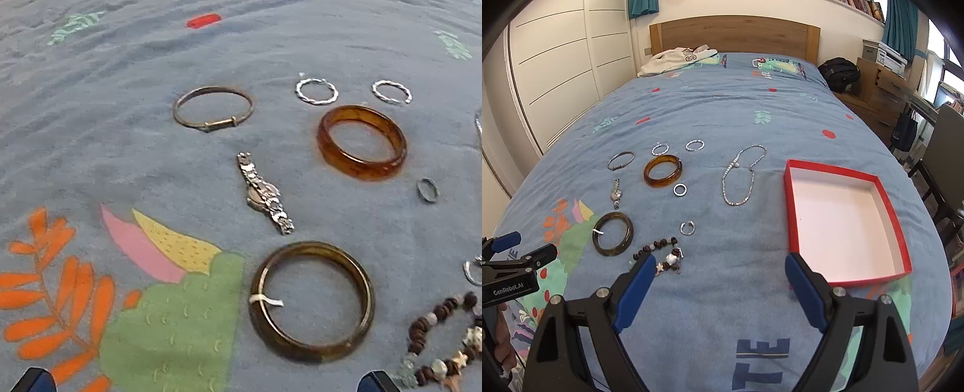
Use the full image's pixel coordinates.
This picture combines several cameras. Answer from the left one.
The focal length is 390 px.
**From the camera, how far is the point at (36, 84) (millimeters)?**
It's roughly 377 mm from the lens.

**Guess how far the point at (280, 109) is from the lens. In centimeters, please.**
The camera is 33.7 cm from the point at (280, 109).

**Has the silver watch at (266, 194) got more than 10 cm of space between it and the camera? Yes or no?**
Yes

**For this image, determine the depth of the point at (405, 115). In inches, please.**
13.3 in.

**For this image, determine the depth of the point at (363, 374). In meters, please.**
Approximately 0.194 m.

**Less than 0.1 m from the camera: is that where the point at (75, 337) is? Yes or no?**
No

